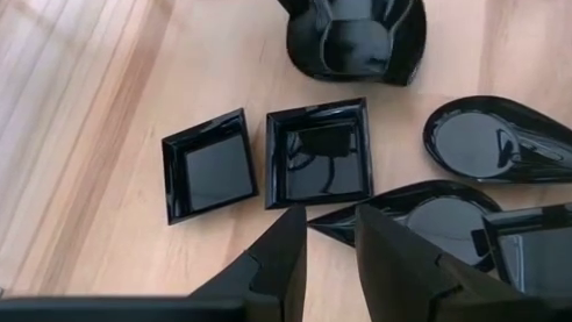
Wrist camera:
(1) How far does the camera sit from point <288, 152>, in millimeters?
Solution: 231 mm.
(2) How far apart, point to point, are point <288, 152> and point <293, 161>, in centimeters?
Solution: 0.6 cm.
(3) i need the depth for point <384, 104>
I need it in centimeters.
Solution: 22.9 cm.
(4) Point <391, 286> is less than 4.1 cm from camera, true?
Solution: No.
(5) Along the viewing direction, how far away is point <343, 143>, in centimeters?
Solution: 22.1 cm.
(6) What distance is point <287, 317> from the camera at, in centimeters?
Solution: 6.7 cm.
